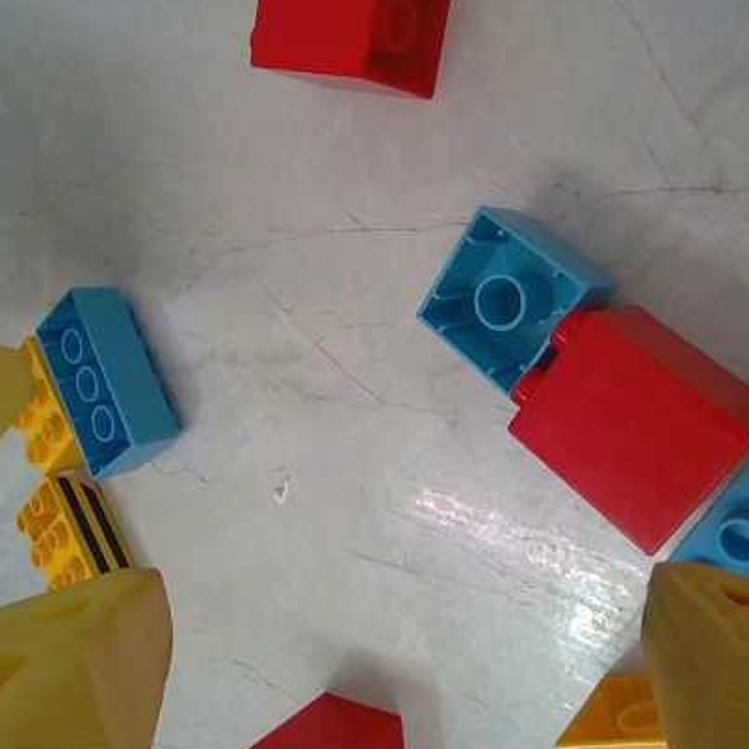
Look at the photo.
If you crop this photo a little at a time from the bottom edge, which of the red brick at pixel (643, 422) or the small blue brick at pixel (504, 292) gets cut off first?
the red brick
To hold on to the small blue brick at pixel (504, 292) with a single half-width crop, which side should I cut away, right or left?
left
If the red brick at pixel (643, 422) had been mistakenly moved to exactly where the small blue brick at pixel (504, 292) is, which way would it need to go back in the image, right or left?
right
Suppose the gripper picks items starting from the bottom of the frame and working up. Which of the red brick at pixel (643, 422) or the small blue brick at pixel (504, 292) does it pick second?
the small blue brick
